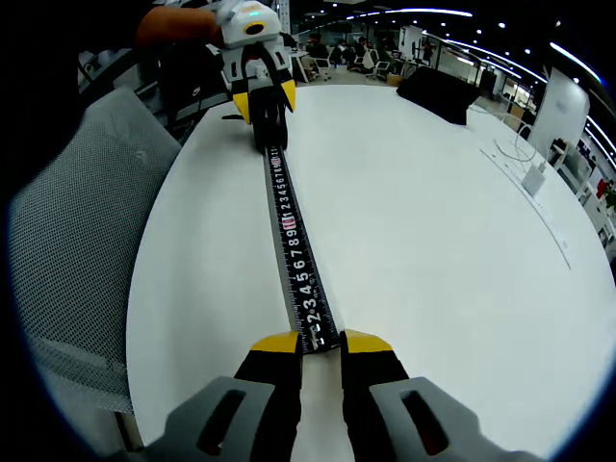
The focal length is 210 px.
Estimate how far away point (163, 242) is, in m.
0.173
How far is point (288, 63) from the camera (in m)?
0.204
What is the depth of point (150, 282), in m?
0.145
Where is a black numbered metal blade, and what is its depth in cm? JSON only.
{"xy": [304, 294], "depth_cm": 13.0}
